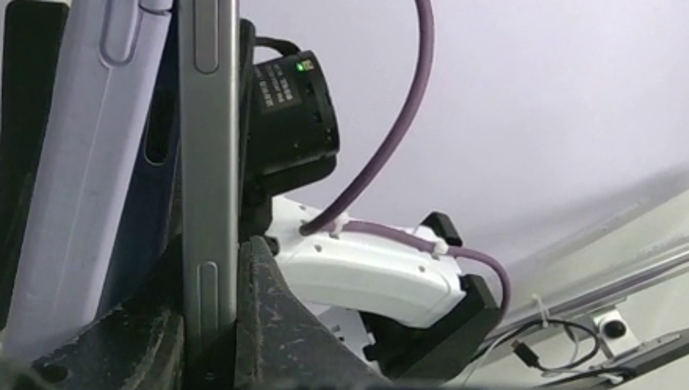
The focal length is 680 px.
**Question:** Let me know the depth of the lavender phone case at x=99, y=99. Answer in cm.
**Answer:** Estimated at 8.6 centimeters.

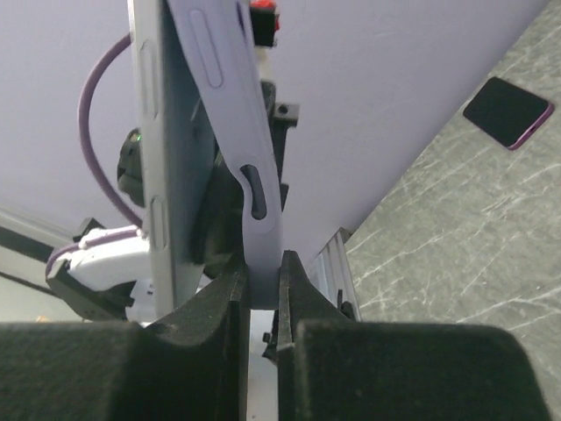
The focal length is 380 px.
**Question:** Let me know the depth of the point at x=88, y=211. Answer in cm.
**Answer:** Estimated at 78.0 centimeters.

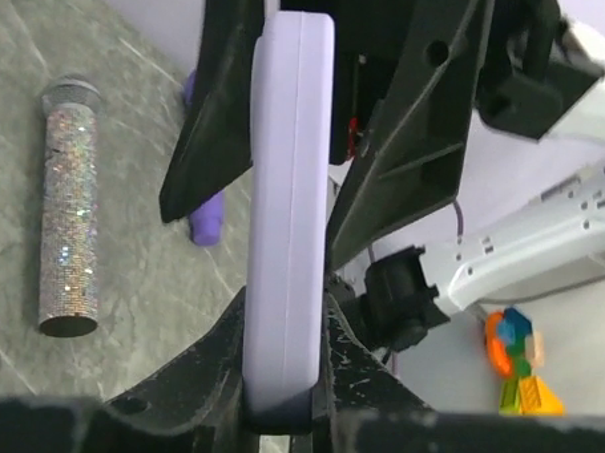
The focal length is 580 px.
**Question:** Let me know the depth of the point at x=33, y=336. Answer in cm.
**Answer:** Estimated at 39.4 centimeters.

